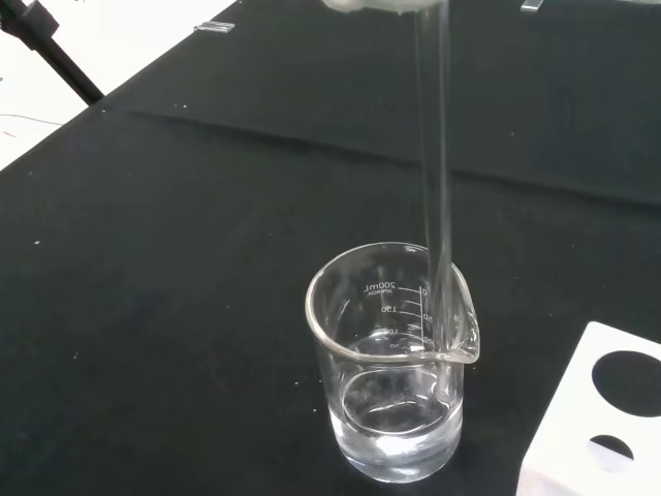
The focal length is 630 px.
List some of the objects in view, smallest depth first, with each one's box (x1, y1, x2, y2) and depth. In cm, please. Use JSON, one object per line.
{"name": "white rack with holes", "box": [517, 322, 661, 496], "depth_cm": 21.4}
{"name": "clear glass beaker", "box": [306, 243, 479, 483], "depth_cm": 28.0}

